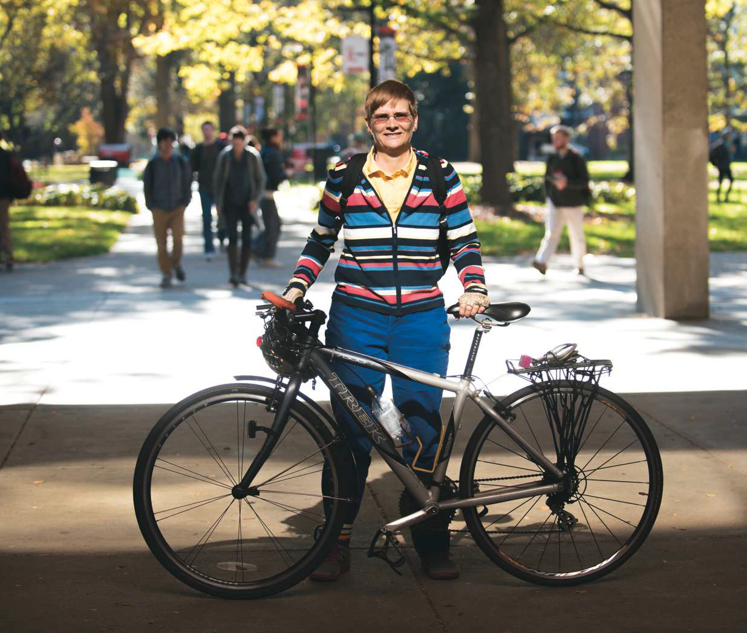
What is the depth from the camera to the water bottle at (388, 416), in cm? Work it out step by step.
Edge pixels: (371, 395), (407, 442)
Actual size across the line of sight ≈ 21.4 cm
Apparent size = √((407 − 371)² + (442 − 395)²) = 59 px
Focal length ≈ 1250 px
Depth = focal length × actual size ÷ apparent size = 1250 × 21.4 ÷ 59 = 453.4 cm
